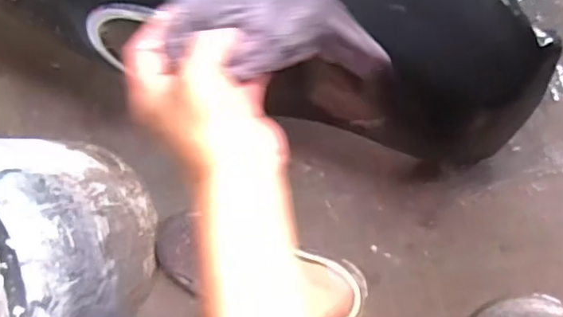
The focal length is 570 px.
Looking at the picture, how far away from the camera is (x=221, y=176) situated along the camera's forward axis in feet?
1.151

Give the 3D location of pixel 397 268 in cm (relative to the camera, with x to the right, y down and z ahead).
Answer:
(14.5, 13.6, 70.3)

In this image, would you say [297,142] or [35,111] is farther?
[35,111]

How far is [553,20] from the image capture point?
2.193ft

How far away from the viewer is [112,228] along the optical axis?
637 millimetres

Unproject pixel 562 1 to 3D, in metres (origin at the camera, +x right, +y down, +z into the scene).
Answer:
(0.337, -0.188, 0.662)

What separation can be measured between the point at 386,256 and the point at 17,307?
42.4cm

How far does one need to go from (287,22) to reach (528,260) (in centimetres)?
46.4

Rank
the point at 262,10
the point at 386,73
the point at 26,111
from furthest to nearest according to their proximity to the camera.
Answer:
the point at 26,111 → the point at 386,73 → the point at 262,10

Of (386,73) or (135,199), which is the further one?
(135,199)

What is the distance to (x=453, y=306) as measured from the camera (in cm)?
69.7

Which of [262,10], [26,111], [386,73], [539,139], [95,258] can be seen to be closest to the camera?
[262,10]

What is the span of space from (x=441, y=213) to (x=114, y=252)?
0.392 meters

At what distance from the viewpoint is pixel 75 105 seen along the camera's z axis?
79.2 cm

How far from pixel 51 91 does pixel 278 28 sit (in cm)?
50.1

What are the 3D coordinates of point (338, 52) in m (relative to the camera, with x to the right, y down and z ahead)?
(0.051, -0.096, 0.507)

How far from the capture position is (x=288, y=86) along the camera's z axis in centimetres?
68.4

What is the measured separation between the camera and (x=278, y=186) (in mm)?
368

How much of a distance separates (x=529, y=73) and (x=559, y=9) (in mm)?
178

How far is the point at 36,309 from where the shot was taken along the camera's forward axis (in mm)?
490

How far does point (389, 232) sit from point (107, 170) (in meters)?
0.357

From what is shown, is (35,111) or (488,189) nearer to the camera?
(488,189)

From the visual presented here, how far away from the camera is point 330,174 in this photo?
0.716 metres
